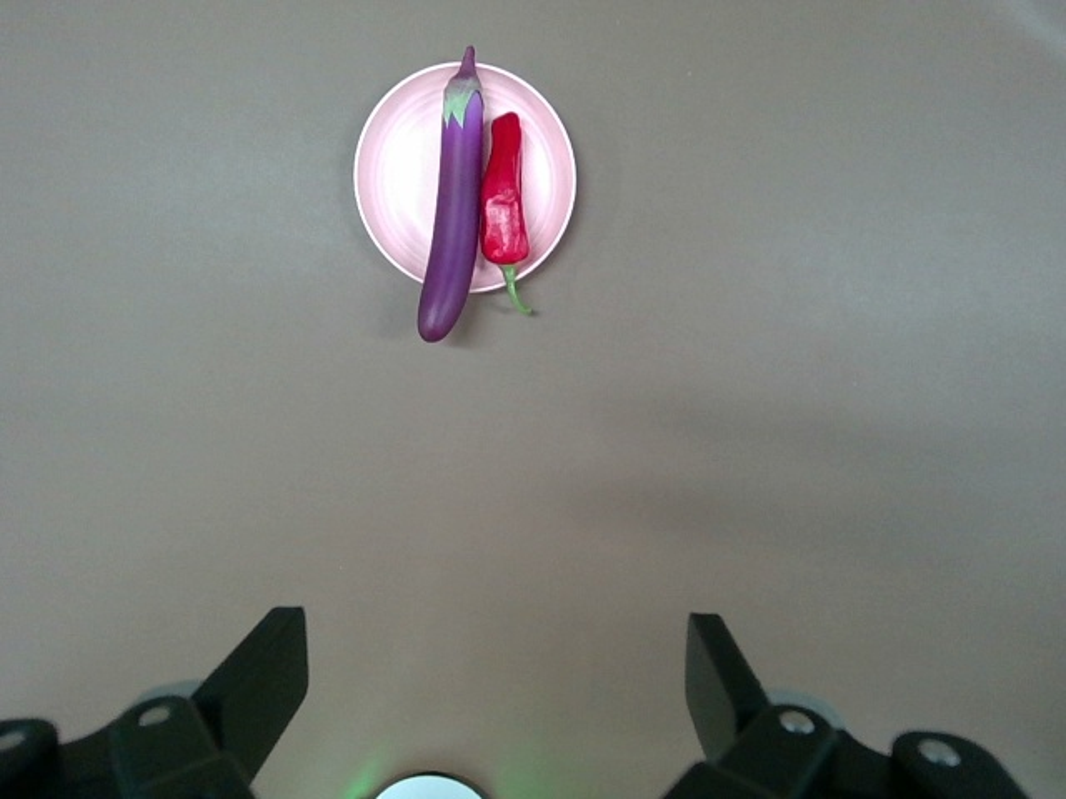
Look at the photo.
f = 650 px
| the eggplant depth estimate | 21.5 inches |
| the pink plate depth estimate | 23.2 inches |
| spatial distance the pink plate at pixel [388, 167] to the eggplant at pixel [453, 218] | 3.9 inches |
